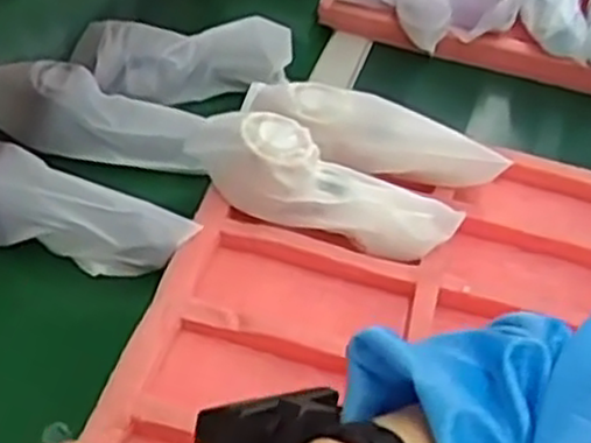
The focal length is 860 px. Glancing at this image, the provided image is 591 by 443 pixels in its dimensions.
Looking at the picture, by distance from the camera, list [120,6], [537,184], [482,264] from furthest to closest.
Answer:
[120,6] > [537,184] > [482,264]

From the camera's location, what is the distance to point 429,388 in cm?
37.8

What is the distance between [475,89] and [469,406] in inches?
23.08

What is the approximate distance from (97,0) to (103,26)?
1.094 ft

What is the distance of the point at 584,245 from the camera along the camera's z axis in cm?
64.4

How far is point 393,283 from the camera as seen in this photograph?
0.59m

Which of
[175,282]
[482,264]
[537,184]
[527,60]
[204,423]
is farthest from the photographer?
[527,60]

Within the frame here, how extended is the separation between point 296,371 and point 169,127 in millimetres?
245

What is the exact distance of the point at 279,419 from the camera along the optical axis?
37.6 centimetres

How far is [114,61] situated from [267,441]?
1.472 ft

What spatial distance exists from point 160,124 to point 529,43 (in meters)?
0.40

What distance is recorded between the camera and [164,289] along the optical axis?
0.55m

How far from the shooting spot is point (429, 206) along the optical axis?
0.61 meters

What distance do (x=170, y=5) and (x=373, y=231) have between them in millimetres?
569

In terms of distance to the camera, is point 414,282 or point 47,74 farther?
point 47,74

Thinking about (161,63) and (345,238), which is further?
(161,63)

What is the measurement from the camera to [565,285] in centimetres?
63.1

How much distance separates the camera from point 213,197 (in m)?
0.63

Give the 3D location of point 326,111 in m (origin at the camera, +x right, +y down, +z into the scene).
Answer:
(0.024, -0.084, 0.654)

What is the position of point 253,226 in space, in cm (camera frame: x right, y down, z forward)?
(-3.0, 0.4, 60.8)

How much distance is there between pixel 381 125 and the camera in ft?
2.14

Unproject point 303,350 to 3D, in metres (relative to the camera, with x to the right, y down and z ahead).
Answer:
(0.005, 0.080, 0.536)

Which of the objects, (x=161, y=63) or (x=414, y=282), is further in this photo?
(x=161, y=63)
